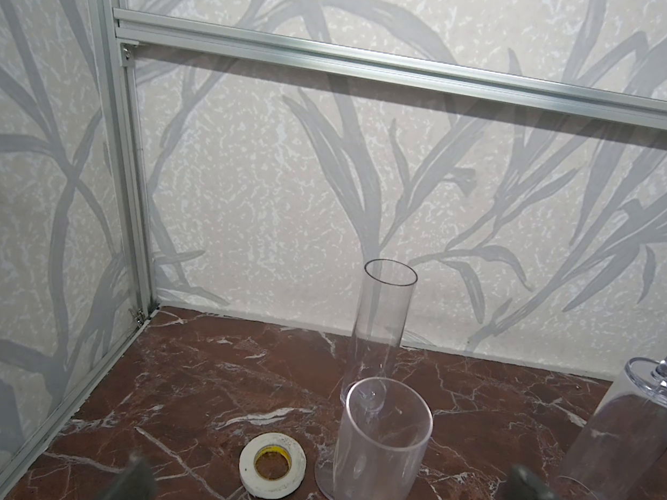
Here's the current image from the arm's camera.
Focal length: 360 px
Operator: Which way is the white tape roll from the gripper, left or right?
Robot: left
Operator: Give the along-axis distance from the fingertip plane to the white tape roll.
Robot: about 7.4 in
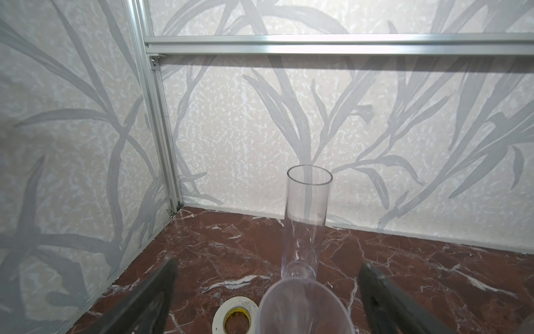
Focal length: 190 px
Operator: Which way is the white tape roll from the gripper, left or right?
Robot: left
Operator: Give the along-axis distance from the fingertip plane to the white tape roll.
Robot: about 4.7 in
